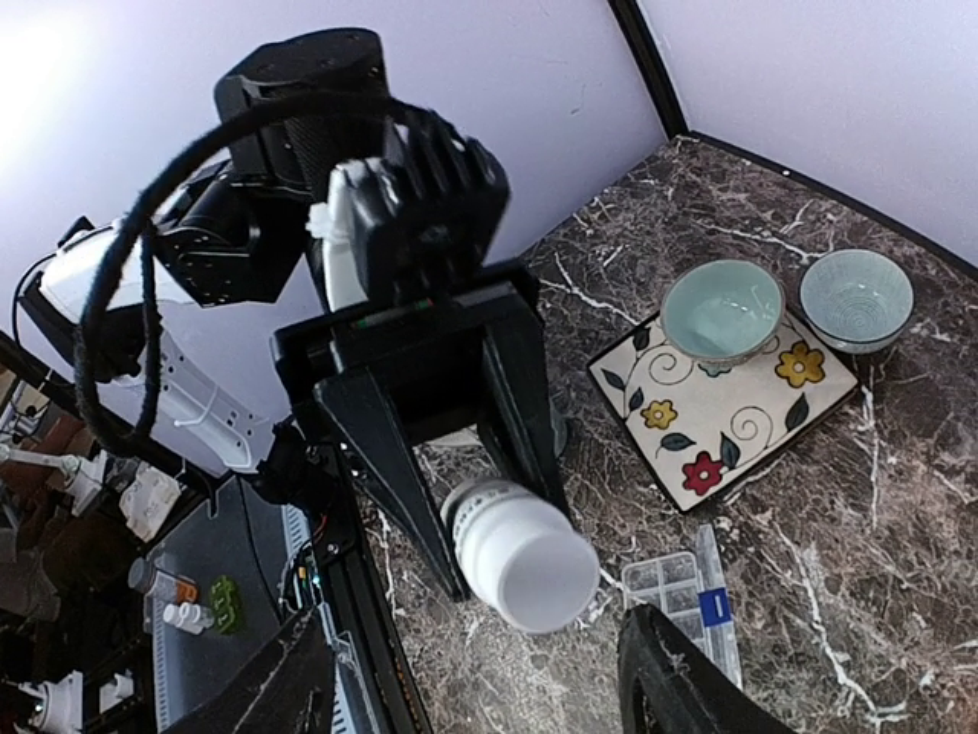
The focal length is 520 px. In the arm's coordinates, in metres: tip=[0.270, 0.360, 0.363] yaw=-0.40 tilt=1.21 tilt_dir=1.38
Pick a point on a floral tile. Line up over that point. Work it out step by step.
Floral tile: pixel (705, 424)
Spot straight below the gripper: (701, 694)
Gap right in the picture ≈ 0.050 m
Gap up in the picture ≈ 0.235 m
Picture right, in the arm's axes = (cos(yaw), sin(yaw)) = (cos(-0.40), sin(-0.40)) = (0.921, -0.389)
Picture up, in the arm's axes = (-sin(yaw), cos(yaw)) = (0.389, 0.921)
Move = gap right × picture right + gap up × picture up = 0.050 × (0.921, -0.389) + 0.235 × (0.389, 0.921) = (0.137, 0.197) m
Goal = tip + move = (0.270, 0.360) + (0.137, 0.197) = (0.407, 0.557) m
Length of the move = √(0.137² + 0.197²) = 0.240 m
Lined up already (within 0.02 m)? 0.240 ≥ 0.02, so no
